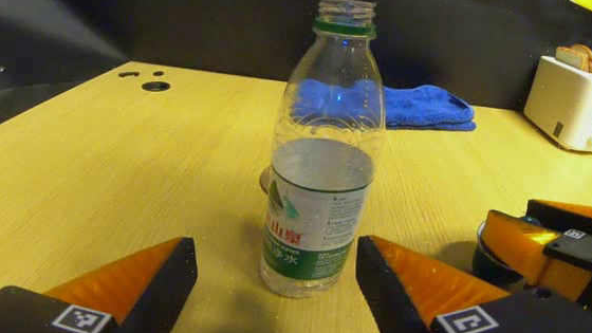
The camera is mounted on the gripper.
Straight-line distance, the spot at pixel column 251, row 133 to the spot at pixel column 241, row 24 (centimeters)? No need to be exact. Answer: 25 cm
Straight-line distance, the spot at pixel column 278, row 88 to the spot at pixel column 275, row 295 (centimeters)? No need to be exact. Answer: 43 cm
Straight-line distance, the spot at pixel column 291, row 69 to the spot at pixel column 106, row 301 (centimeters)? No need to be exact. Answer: 56 cm
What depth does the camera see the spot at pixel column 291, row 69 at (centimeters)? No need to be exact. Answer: Roughly 59 cm.
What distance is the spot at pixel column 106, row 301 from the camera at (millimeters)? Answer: 96 mm.
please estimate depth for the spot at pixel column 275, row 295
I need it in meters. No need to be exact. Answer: Estimated at 0.24 m.
